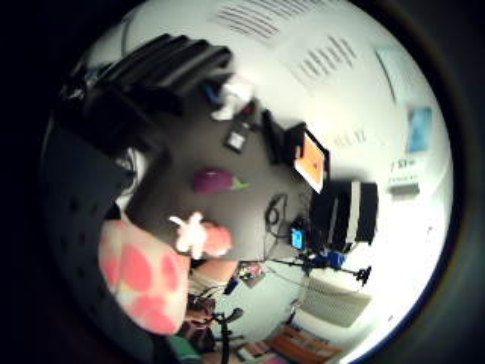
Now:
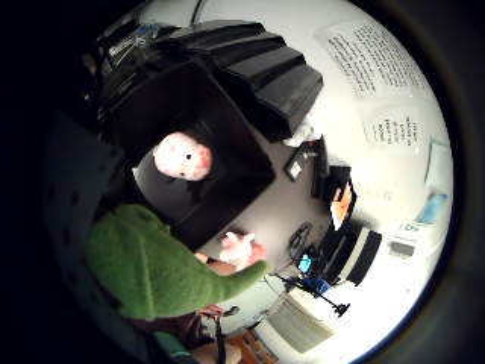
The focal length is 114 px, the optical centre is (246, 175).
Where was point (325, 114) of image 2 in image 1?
[251, 79]
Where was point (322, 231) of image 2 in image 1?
[302, 198]
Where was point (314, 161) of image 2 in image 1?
[260, 128]
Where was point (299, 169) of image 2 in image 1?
[241, 138]
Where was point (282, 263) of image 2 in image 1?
[267, 244]
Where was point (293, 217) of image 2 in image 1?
[257, 191]
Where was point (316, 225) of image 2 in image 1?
[291, 193]
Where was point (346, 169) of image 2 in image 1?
[301, 126]
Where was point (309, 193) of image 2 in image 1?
[267, 161]
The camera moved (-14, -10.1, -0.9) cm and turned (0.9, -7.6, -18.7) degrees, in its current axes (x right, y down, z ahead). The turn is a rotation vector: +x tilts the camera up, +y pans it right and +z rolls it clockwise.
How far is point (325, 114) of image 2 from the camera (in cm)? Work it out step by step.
Match in image 1: (251, 79)
Lens distortion: too large to triangulate
Estimated depth ~ 39.6 cm
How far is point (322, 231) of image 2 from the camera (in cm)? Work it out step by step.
Match in image 1: (302, 198)
Lens distortion: too large to triangulate
Estimated depth ~ 63.4 cm
